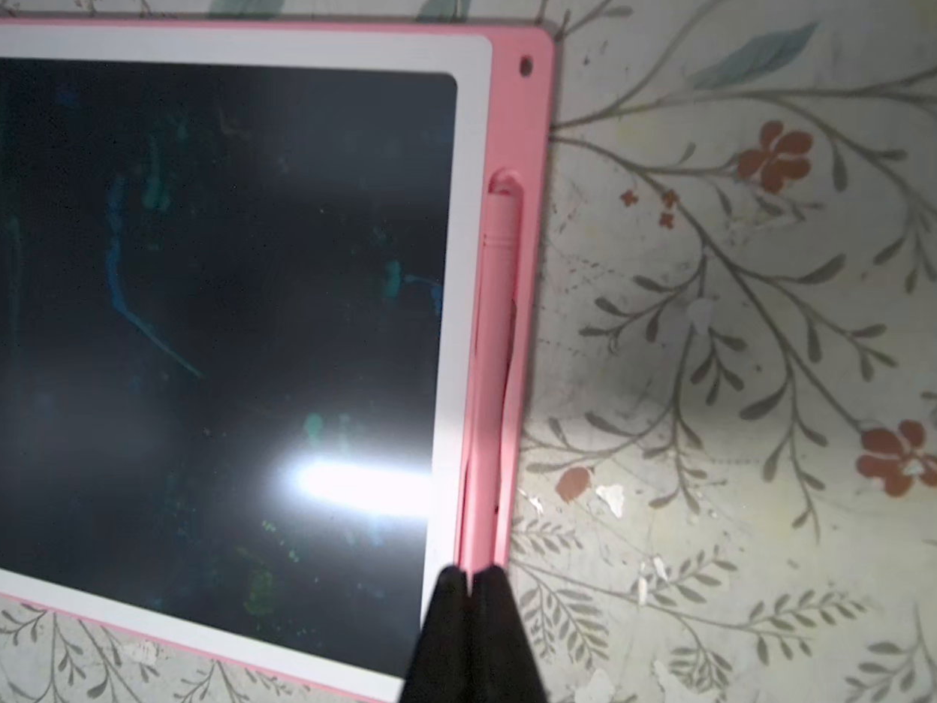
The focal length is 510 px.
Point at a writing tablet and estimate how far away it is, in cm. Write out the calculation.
Pixel: (131, 295)
Opposite edges: (153, 639), (166, 23)
Size in pixels = √((166 − 153)² + (639 − 23)²) = 616 px
Actual size ≈ 18.9 cm
Depth = focal length × actual size ÷ size in pixels = 510 × 18.9 ÷ 616 = 15.6 cm
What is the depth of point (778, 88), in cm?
12.0
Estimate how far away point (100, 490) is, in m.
0.170
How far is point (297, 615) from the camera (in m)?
0.163
